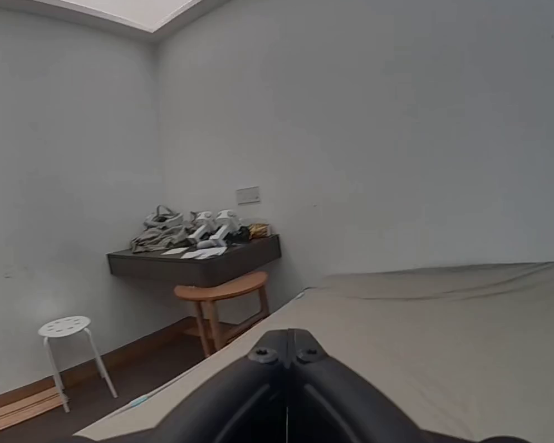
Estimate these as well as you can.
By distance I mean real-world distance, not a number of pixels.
Euclidean distance point x=169, y=105 to point x=284, y=46:
1.04 m
farther from viewpoint point x=469, y=271 vs point x=162, y=318:
point x=162, y=318
point x=452, y=220 z-depth:
1.35 m
depth of point x=284, y=46:
1.65 m
distant one of point x=161, y=355, point x=24, y=310:
point x=161, y=355
viewer distance to point x=169, y=105:
2.21 m
3D dist point x=162, y=318 to point x=161, y=355:
0.31 m
